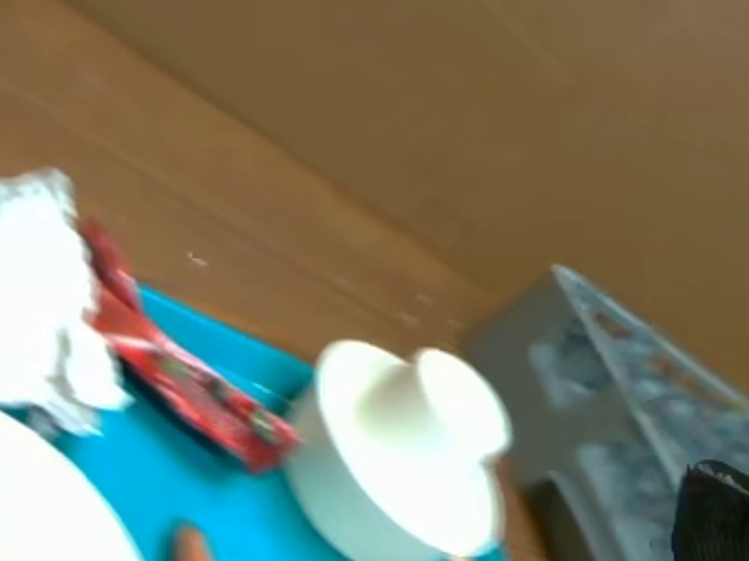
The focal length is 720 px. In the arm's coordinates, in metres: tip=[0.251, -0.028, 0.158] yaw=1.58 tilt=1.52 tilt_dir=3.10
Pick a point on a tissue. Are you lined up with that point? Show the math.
Tissue: at (7, 286)
Spot straight below the gripper: below the picture
Offset right in the picture ~ -0.043 m
Offset up in the picture ~ 0.157 m
Picture right, in the arm's axes = (cos(yaw), sin(yaw)) = (cos(1.58), sin(1.58)) = (-0.009, 1.000)
Picture up, in the arm's axes = (-sin(yaw), cos(yaw)) = (-1.000, -0.009)
Move = offset right * picture right + offset up * picture up = -0.043 * (-0.009, 1.000) + 0.157 * (-1.000, -0.009) = (-0.157, -0.044) m
New position = tip + move = (0.251, -0.028) + (-0.157, -0.044) = (0.094, -0.072) m
Distance to move = sqrt((-0.157)**2 + (-0.044)**2) = 0.163 m
Lined up (within 0.02 m)? 0.163 >= 0.02, so no
